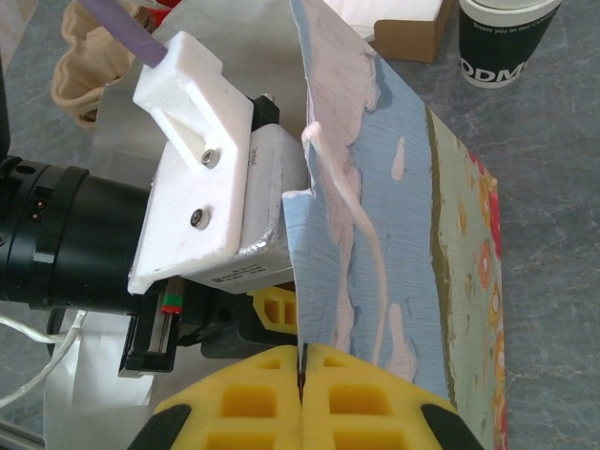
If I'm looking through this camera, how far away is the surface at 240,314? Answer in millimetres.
154 millimetres
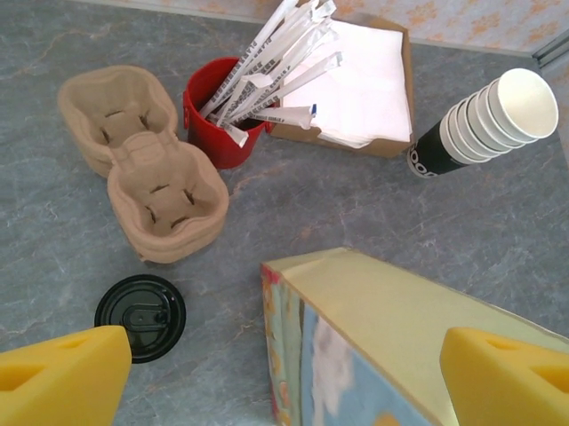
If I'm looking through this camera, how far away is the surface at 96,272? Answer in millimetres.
412 millimetres
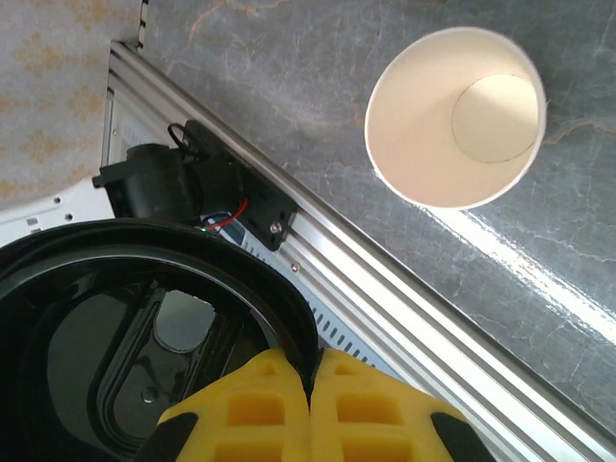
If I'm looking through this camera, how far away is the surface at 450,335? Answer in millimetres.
333 millimetres
